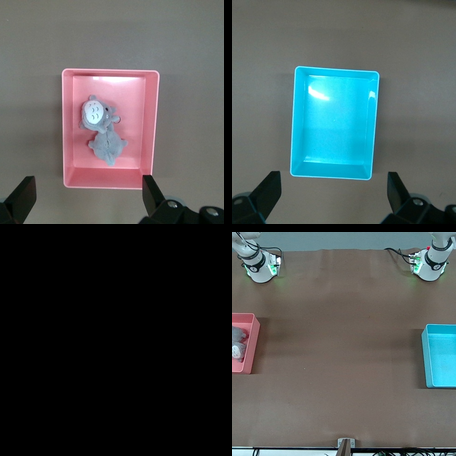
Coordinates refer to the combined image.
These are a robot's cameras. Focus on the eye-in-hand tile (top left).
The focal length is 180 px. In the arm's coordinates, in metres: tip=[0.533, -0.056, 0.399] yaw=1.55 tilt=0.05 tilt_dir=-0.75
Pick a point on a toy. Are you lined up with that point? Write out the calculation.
Toy: pixel (101, 129)
Going straight down, the gripper lands at: (100, 116)
Offset right in the picture ≈ 0.003 m
Offset up in the picture ≈ -0.037 m
Picture right, in the arm's axes = (cos(yaw), sin(yaw)) = (cos(1.55), sin(1.55)) = (0.021, 1.000)
Picture up, in the arm's axes = (-sin(yaw), cos(yaw)) = (-1.000, 0.021)
Move = offset right * picture right + offset up * picture up = 0.003 * (0.021, 1.000) + (-0.037) * (-1.000, 0.021) = (0.037, 0.002) m
New position = tip + move = (0.533, -0.056) + (0.037, 0.002) = (0.570, -0.054) m
Length of the move = sqrt(0.037^2 + 0.002^2) = 0.037 m
Lined up (within 0.02 m)? 0.037 >= 0.02, so no
